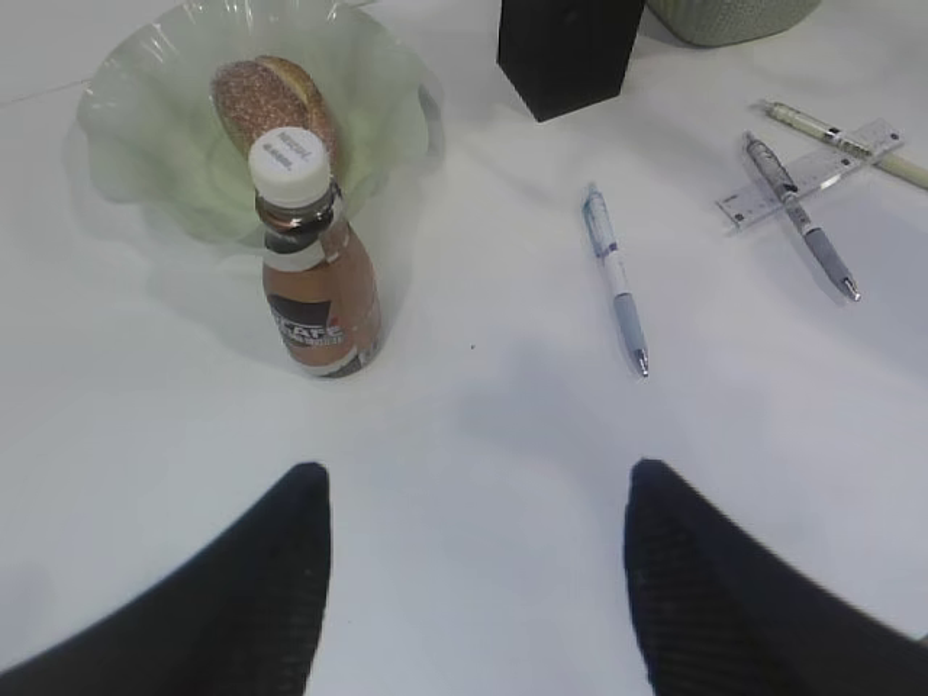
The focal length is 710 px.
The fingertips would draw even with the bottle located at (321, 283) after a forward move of 22.5cm.
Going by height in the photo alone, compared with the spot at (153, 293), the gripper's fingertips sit lower.
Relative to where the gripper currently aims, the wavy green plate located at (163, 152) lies 20.9cm to the left and 0.6cm up.
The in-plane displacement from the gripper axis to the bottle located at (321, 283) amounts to 7.3cm to the left and 3.2cm down.
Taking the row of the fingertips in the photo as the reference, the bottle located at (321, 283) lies above it.
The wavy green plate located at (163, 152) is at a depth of 48.5cm.
